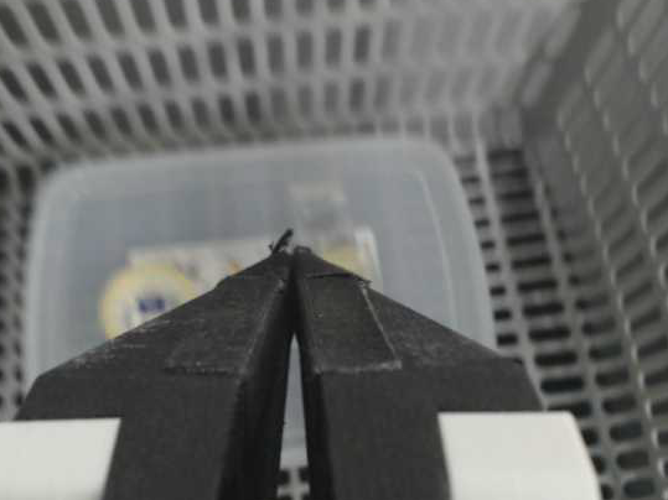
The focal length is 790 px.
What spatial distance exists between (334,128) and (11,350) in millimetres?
225

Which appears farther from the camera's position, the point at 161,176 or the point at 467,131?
the point at 467,131

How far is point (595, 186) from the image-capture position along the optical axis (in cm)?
43.6

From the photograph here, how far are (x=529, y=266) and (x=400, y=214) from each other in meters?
0.11

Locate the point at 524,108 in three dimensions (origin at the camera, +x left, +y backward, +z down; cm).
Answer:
(-11.8, -48.8, -8.8)

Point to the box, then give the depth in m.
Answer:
(238, 178), 0.397 m

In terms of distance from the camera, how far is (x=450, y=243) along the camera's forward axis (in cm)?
37.8

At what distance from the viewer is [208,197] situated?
1.285ft

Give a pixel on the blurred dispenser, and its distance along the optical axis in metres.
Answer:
(320, 209), 0.389 metres

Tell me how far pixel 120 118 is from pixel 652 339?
0.31 metres

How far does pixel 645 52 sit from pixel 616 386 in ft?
0.56

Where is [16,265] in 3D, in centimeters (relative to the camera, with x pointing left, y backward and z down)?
(18.2, -44.7, 0.9)

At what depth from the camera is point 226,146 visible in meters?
0.47

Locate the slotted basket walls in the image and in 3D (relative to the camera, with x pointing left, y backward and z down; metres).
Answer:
(238, 67), at (0.052, -0.427, -0.100)

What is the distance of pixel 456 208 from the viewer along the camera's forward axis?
0.39 metres

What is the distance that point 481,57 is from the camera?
45.0cm

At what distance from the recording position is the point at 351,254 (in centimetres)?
37.7

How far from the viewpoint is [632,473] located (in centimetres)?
40.7

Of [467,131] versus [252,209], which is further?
[467,131]
